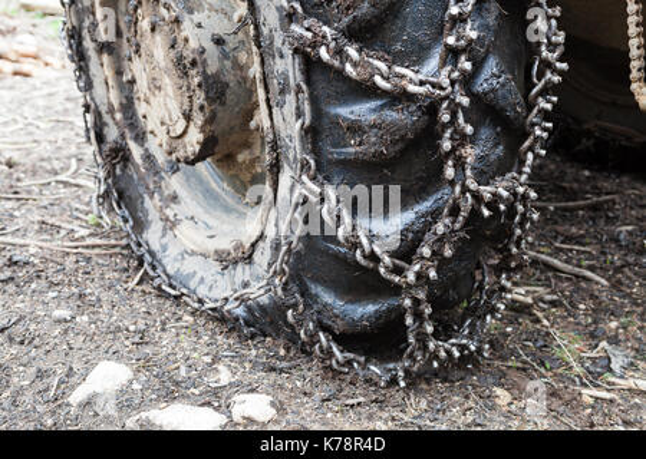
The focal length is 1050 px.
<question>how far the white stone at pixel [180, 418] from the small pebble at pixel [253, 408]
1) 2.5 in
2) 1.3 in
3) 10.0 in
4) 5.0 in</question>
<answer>4</answer>
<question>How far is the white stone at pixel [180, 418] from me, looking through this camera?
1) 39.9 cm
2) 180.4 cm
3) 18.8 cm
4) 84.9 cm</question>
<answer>2</answer>
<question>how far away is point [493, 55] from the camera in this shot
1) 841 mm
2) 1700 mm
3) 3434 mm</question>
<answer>2</answer>
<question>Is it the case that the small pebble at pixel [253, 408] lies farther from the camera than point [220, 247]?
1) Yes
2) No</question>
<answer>2</answer>
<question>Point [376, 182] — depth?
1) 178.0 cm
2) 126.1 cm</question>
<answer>1</answer>
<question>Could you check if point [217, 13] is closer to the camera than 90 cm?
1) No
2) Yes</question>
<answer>1</answer>
